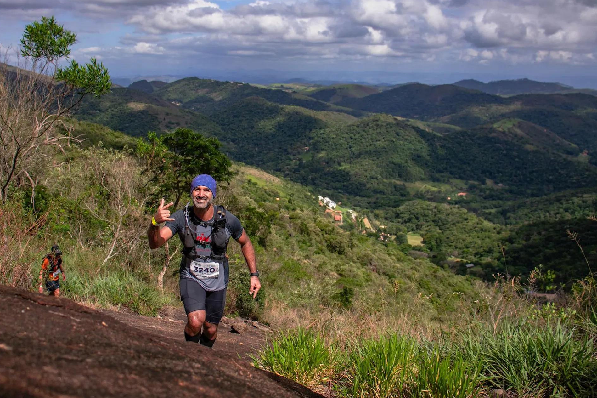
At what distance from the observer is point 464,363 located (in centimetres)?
258

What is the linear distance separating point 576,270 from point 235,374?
46177mm

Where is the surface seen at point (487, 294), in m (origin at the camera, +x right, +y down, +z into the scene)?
(2.23, 1.13, 4.62)

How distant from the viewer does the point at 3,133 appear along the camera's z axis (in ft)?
29.7

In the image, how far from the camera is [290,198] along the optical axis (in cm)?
6525

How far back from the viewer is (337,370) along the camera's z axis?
3.20 meters

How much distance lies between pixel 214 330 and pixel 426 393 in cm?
202

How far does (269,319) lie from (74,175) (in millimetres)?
7489

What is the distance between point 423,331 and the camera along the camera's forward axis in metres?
4.51

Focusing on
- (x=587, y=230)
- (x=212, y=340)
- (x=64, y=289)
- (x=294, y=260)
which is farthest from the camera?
(x=587, y=230)

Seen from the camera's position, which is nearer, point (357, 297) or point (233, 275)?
point (233, 275)

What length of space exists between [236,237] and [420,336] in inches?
75.2

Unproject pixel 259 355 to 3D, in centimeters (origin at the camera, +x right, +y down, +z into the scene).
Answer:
(-35, 139, 347)

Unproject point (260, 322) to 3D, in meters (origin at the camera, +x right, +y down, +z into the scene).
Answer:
(-0.85, 2.74, 8.70)

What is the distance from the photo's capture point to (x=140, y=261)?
363 inches

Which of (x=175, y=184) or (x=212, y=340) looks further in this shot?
(x=175, y=184)

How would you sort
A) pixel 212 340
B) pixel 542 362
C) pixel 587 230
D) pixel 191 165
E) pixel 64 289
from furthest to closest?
pixel 587 230
pixel 191 165
pixel 64 289
pixel 212 340
pixel 542 362

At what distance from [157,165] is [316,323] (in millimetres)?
6641

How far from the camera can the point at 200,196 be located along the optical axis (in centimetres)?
358

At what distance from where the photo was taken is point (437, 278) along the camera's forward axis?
3913cm

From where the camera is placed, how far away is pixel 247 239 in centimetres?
395

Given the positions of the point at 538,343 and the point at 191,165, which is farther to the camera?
the point at 191,165

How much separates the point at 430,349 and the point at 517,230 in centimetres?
8251
